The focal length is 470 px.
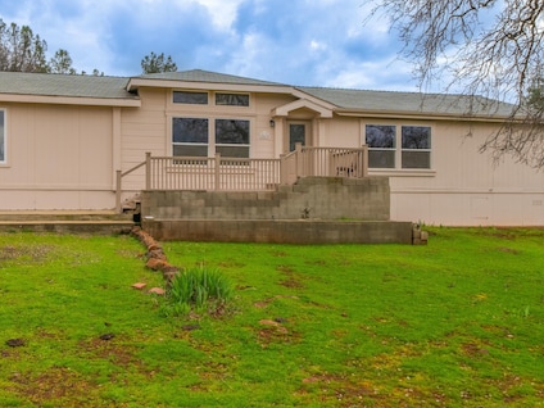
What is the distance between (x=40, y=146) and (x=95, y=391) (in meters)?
10.3

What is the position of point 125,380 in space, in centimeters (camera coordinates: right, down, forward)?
(-107, 128, 346)

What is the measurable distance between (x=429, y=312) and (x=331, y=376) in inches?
93.2

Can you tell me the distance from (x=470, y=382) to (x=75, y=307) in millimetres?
3808

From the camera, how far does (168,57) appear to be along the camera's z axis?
37535 mm

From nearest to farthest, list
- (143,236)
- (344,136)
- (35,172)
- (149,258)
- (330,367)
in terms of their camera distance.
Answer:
(330,367) < (149,258) < (143,236) < (35,172) < (344,136)

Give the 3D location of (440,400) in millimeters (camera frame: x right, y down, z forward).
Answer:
(1198, 1402, 3553)

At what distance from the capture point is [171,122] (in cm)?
1297

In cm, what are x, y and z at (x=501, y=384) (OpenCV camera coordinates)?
(179, 141, 393)

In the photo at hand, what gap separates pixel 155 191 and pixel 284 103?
5.14 meters

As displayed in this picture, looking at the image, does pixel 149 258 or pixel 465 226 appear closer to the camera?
pixel 149 258

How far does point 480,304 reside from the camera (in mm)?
6272

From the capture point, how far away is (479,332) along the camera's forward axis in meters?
5.14

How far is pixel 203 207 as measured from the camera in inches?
428

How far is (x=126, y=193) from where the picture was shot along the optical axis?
12590mm

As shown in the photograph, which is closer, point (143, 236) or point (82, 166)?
point (143, 236)

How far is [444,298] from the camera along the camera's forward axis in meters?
6.47

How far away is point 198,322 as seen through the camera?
4.74m

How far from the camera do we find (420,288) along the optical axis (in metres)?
6.95

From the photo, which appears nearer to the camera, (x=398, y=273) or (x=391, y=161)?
(x=398, y=273)

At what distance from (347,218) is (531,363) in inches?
300

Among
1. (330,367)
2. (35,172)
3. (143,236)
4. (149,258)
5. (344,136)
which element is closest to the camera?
(330,367)

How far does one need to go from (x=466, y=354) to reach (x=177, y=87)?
411 inches
